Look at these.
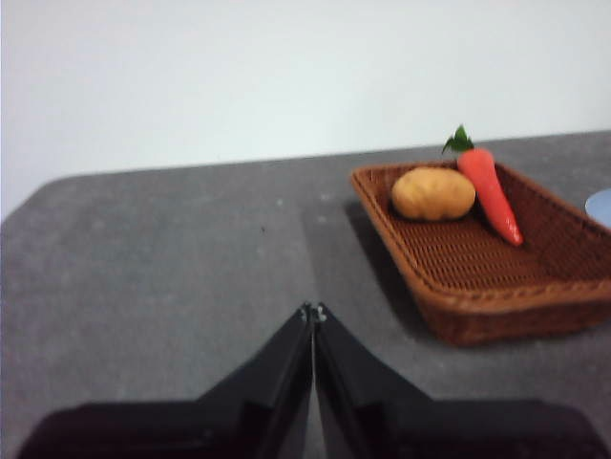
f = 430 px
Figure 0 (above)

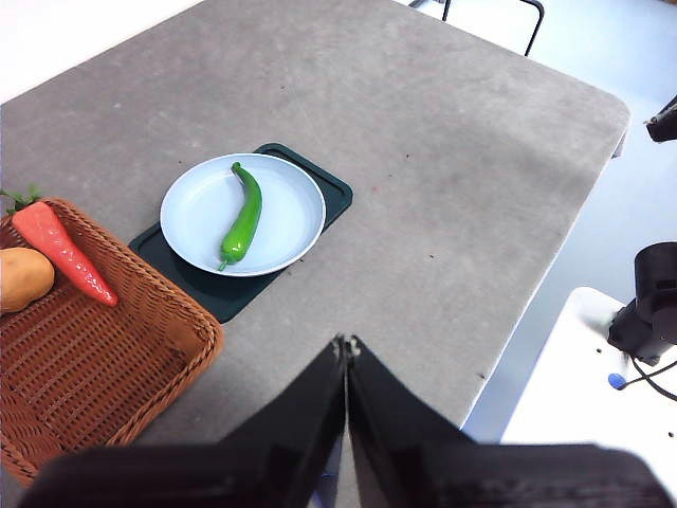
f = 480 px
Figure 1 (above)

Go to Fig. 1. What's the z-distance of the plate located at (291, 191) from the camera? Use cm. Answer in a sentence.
It's about 65 cm away.
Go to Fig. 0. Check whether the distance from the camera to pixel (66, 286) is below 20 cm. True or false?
false
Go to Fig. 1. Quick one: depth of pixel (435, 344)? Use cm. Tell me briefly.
Depth: 54 cm.
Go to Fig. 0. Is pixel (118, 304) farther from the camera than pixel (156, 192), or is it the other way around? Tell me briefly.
Pixel (156, 192), I'd say.
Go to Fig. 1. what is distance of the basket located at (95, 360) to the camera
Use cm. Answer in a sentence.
Its depth is about 49 cm.
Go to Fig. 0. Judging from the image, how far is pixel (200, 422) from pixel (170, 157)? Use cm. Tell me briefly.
Just about 73 cm.
